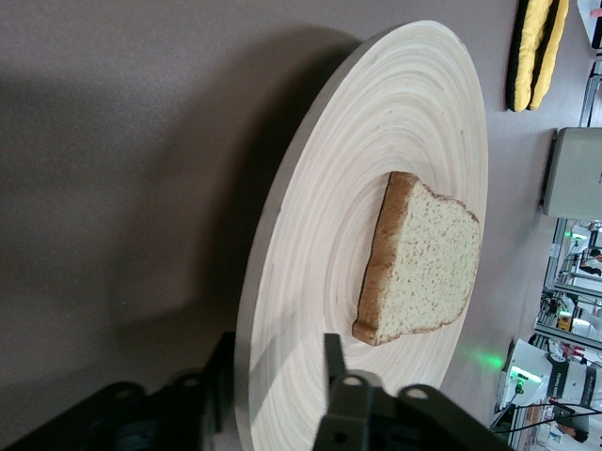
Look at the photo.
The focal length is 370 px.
pixel of the plate = (x=377, y=121)
can see the bread = yes
